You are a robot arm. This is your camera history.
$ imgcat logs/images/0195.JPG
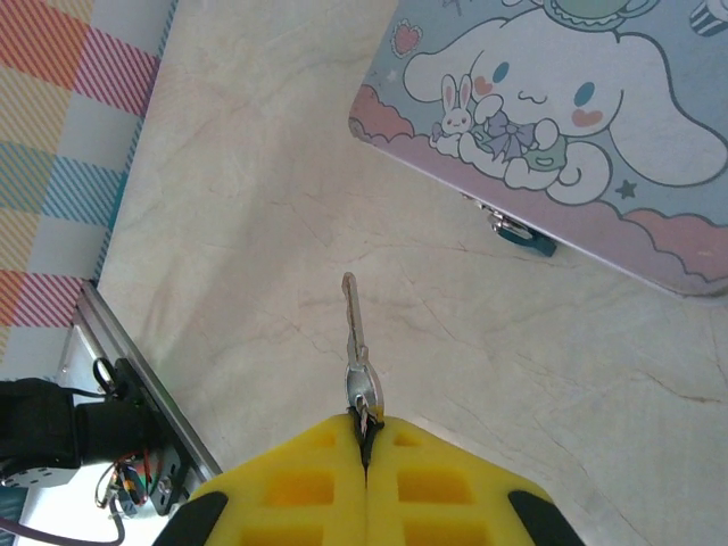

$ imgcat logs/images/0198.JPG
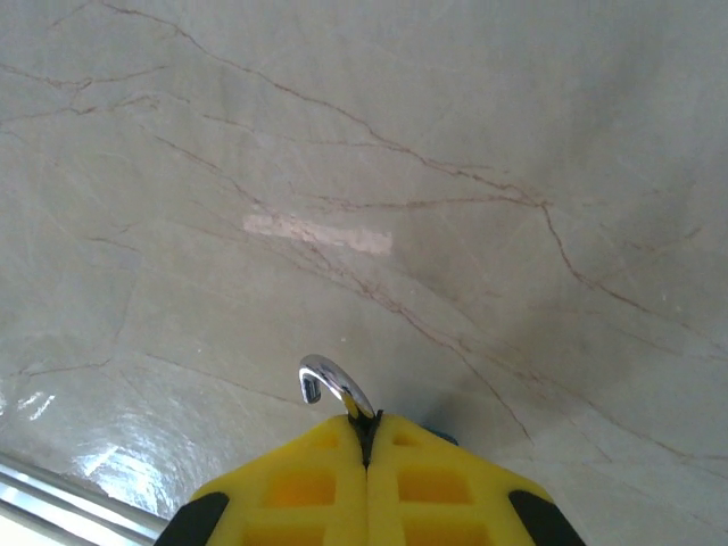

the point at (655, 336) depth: 8.2 centimetres
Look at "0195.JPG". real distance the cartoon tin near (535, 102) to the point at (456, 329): 13.2 centimetres
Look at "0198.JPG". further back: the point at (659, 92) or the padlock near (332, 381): The padlock near (332, 381)
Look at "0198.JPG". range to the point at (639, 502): 10.0 centimetres
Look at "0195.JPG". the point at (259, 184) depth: 40.0 centimetres
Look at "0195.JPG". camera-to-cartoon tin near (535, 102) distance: 15.9 centimetres
